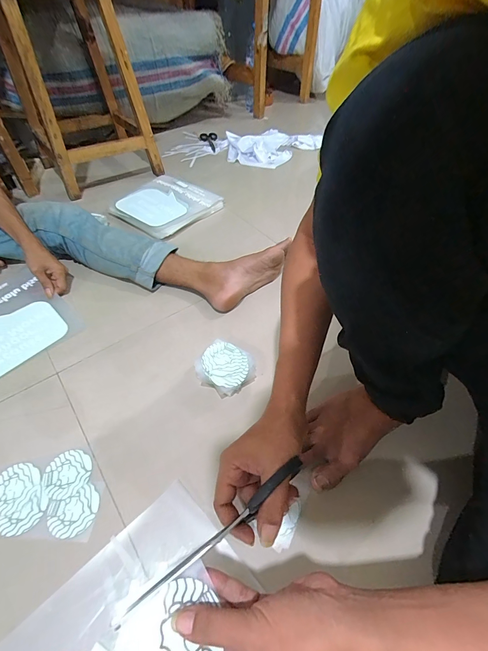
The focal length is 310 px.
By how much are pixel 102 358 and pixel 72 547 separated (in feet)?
0.993

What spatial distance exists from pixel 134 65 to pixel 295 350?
1.211 metres

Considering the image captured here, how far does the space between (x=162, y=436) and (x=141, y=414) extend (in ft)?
0.179

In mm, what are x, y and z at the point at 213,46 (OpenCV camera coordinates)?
(-120, -1109, 1239)

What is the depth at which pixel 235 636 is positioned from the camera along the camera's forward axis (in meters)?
0.228

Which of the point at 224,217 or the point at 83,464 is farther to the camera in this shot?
the point at 224,217

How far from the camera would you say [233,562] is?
401 millimetres

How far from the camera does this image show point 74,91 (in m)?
0.995

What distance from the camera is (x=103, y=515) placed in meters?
0.431

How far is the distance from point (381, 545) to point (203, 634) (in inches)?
10.99

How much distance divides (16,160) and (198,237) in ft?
1.899

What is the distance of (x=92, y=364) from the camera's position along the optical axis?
59.0cm

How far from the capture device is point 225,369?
0.554 m

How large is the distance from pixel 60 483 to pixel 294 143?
4.428ft

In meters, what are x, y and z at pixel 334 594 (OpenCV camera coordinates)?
(0.071, 0.211, 0.244)

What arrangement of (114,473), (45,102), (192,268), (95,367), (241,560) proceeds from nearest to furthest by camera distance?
(241,560), (114,473), (95,367), (192,268), (45,102)

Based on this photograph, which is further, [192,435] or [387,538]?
[192,435]

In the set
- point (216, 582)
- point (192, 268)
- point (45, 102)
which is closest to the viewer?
point (216, 582)

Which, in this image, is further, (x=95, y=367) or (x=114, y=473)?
(x=95, y=367)

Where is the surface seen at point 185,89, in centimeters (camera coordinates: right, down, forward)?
(-23.9, -95.8, 126.3)

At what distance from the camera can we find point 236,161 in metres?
1.187

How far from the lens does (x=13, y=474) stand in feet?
1.524

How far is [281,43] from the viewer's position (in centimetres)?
151.5
